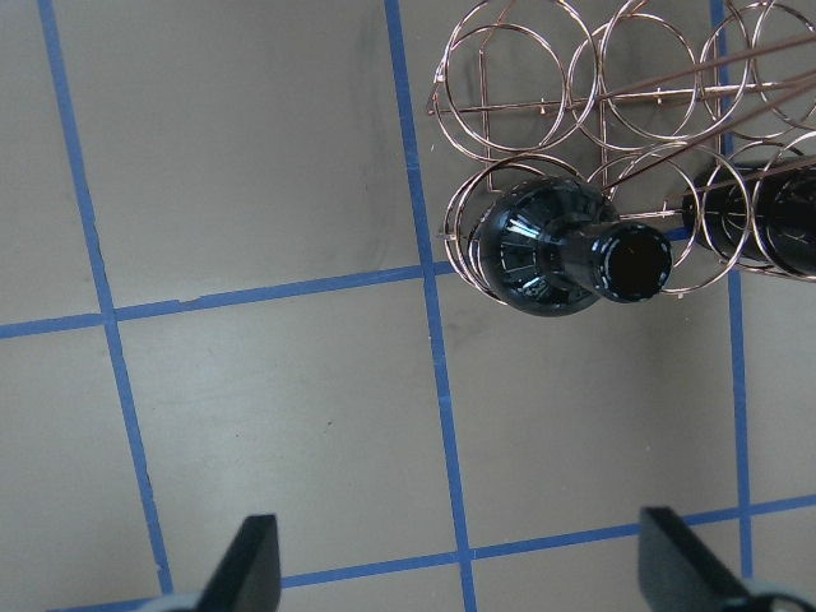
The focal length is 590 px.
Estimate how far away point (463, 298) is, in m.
0.454
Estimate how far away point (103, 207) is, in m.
0.433
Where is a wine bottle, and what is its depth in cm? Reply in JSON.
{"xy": [556, 249], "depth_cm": 25.3}
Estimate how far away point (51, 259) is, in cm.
43.7
